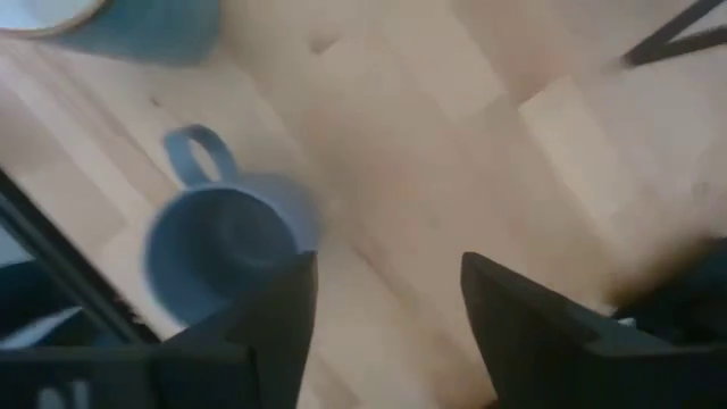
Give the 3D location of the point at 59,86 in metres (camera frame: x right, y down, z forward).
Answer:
(-0.213, -0.084, 0.257)

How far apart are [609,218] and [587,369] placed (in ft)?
0.829

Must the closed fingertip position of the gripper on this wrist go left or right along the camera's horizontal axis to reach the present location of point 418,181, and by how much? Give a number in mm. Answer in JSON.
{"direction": "right", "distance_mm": 29}

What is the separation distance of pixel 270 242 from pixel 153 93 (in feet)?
0.434

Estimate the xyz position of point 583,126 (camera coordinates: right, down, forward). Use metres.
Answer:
(0.154, -0.055, 0.255)

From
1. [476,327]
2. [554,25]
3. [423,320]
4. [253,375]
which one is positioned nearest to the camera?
[253,375]

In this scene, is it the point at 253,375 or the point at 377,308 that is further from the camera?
the point at 377,308

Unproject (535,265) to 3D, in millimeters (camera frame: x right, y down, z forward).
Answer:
(129, 44, 274)

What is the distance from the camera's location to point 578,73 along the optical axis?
0.249 meters

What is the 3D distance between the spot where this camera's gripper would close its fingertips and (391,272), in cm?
17.4

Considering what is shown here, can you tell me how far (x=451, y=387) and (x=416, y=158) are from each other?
0.186 metres

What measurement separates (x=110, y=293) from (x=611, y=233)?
38.5 centimetres

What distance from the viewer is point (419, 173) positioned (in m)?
0.264

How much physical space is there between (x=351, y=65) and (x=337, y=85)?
16 millimetres

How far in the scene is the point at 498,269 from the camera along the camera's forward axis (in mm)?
91

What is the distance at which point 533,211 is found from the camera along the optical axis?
10.52 inches

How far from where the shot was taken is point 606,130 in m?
0.255

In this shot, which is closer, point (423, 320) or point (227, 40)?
point (227, 40)

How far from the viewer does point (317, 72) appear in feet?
0.826

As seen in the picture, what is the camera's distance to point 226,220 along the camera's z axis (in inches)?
9.86

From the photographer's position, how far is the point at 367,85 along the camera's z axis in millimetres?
253

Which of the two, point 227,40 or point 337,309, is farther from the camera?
point 337,309

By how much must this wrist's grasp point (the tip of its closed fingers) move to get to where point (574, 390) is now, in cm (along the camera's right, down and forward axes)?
(2.6, 1.3, -4.6)

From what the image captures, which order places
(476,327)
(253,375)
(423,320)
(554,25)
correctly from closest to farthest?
(253,375) → (476,327) → (554,25) → (423,320)

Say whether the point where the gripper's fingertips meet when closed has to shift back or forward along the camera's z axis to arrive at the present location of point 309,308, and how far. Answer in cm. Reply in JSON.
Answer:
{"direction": "back", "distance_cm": 2.0}

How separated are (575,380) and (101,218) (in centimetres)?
31.8

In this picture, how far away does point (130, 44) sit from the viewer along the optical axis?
7.08 inches
